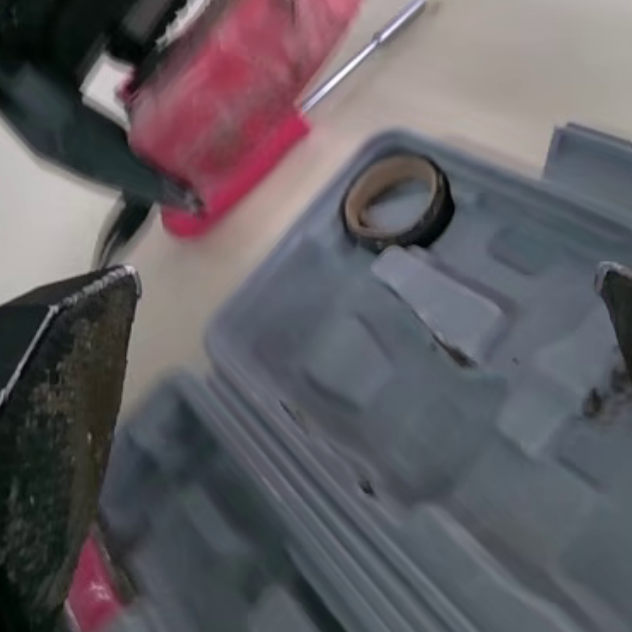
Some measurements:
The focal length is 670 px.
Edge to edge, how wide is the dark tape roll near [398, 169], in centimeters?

4.2

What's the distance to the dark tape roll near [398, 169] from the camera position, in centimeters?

26.3

